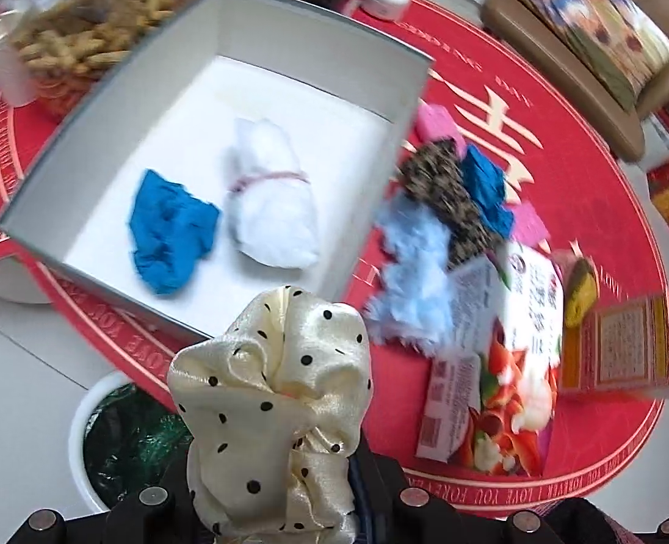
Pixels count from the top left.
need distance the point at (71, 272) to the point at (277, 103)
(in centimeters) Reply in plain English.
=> 25.5 centimetres or so.
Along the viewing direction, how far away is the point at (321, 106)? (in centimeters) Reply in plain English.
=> Its depth is about 35.1 centimetres.
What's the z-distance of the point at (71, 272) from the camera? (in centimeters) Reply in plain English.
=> It's 16.2 centimetres away.
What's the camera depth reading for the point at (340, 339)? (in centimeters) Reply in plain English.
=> About 9.2 centimetres.
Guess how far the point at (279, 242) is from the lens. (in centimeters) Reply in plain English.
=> Estimated at 24.1 centimetres.
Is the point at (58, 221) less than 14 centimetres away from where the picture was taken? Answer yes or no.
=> No
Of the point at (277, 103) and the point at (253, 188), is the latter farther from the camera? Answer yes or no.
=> No
